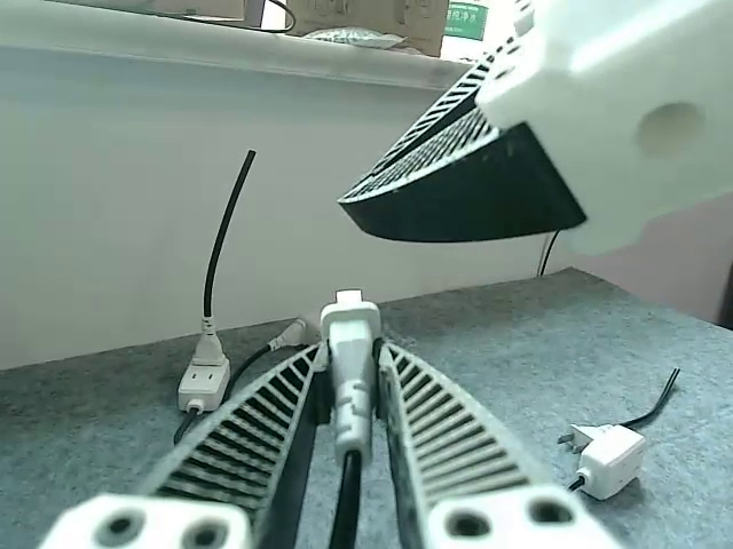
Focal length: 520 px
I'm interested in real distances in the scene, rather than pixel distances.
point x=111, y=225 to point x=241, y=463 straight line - 38 cm
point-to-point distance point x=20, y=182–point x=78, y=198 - 4 cm
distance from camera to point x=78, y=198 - 40 cm
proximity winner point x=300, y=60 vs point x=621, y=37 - Point x=621, y=37
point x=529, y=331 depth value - 55 cm
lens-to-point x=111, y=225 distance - 42 cm
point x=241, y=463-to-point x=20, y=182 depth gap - 28 cm
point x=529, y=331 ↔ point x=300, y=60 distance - 35 cm
